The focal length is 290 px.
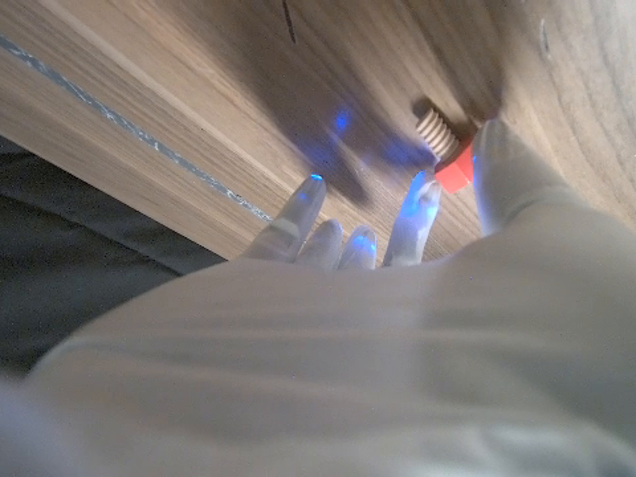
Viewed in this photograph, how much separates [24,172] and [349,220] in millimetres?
437

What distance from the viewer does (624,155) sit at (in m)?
0.105

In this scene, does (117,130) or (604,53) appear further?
(117,130)

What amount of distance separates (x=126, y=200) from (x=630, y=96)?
526mm

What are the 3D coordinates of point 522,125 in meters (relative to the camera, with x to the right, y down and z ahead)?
(0.088, -0.045, 0.116)

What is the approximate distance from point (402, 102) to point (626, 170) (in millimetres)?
102

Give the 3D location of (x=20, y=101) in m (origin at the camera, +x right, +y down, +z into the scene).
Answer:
(-0.260, -0.112, 0.313)

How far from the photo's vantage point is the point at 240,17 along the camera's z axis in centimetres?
13.7

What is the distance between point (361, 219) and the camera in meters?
0.239

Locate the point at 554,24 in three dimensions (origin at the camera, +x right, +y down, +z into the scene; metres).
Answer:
(0.076, -0.064, 0.085)

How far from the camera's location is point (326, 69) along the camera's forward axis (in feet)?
0.455

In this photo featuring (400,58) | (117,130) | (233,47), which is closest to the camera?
(400,58)

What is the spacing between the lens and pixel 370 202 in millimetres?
213

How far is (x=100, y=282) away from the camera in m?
0.462

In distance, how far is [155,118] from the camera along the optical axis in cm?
24.1

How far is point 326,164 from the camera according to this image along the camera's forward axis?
199 millimetres

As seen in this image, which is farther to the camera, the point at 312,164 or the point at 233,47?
the point at 312,164

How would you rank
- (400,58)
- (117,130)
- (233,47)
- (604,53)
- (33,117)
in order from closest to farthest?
(604,53) → (400,58) → (233,47) → (117,130) → (33,117)

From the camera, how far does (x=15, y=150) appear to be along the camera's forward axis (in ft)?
1.432

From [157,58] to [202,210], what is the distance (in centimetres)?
20.3

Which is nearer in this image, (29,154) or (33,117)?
(33,117)

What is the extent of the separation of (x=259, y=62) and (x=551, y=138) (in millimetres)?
140

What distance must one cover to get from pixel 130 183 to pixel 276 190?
0.230 m
